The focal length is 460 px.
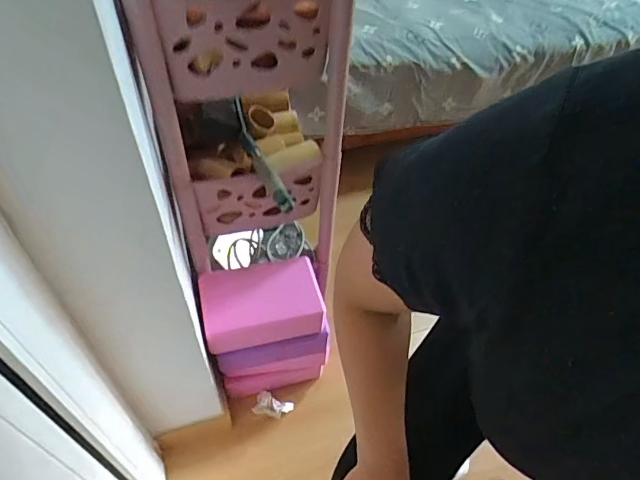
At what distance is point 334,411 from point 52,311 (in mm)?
683

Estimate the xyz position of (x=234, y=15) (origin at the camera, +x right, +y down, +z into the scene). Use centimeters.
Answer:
(-10.9, -28.6, 58.2)

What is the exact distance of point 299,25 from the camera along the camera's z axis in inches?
24.72

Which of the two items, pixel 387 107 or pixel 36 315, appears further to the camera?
pixel 387 107

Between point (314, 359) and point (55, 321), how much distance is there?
1.914 feet

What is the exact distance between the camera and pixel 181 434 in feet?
3.185

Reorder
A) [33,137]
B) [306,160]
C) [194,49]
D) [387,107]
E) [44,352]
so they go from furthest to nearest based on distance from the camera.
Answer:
[387,107] → [306,160] → [194,49] → [33,137] → [44,352]

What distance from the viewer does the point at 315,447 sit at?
3.247 feet

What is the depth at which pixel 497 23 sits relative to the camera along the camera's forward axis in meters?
1.312

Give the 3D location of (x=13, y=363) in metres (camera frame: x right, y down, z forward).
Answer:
(-0.273, 0.110, 0.408)

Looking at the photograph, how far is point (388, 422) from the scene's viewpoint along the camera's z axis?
483mm

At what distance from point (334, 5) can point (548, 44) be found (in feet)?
3.292

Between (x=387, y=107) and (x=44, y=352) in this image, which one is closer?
(x=44, y=352)

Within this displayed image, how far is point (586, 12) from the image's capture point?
138.2cm

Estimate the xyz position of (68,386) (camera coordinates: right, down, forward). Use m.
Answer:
(-0.280, 0.163, 0.510)

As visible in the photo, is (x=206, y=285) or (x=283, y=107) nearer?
(x=206, y=285)

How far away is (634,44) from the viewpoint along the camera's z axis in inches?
53.96

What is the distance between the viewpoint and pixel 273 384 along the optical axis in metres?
1.029

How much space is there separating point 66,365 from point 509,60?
1.292 m

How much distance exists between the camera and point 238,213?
84.1cm

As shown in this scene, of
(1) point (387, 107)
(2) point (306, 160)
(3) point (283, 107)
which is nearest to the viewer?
(2) point (306, 160)

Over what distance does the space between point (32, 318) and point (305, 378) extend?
0.687 meters

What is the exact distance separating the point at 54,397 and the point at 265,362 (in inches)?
19.96
